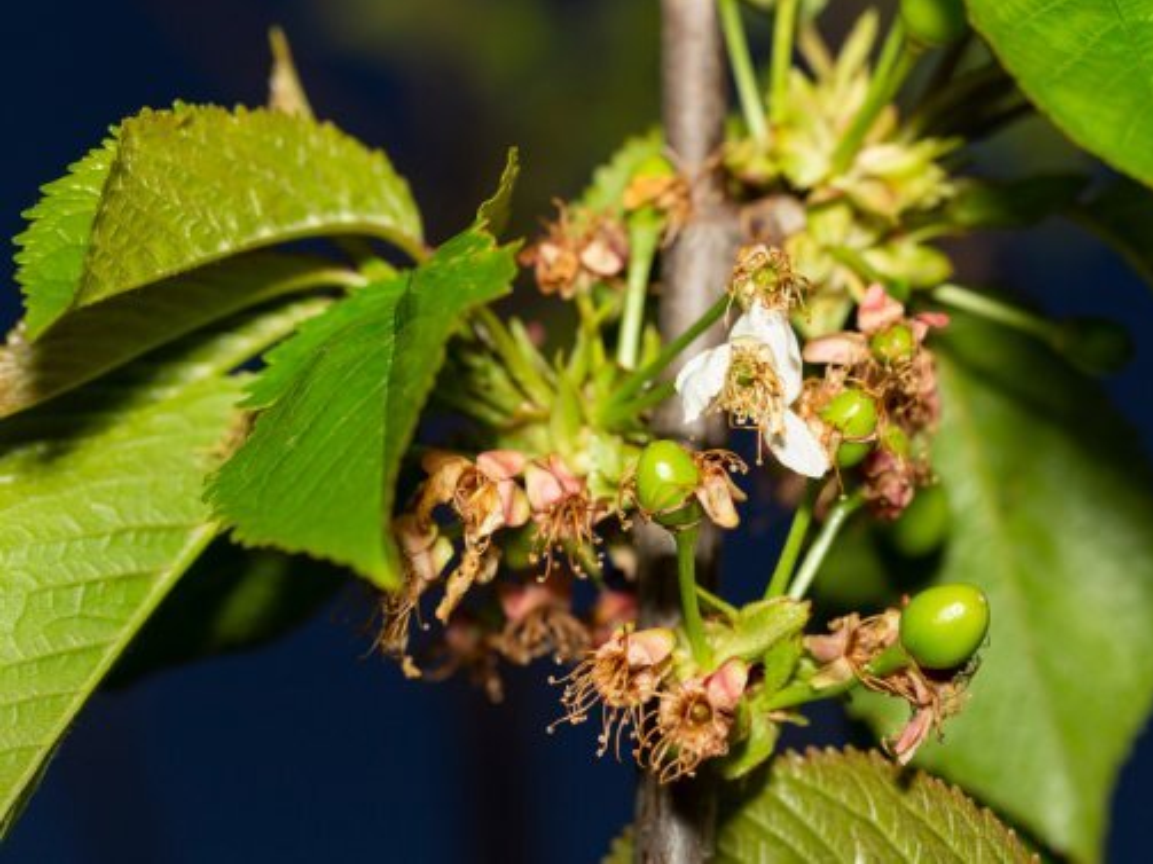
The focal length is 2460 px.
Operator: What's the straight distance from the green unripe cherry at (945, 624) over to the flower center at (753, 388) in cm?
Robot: 2.9 cm.
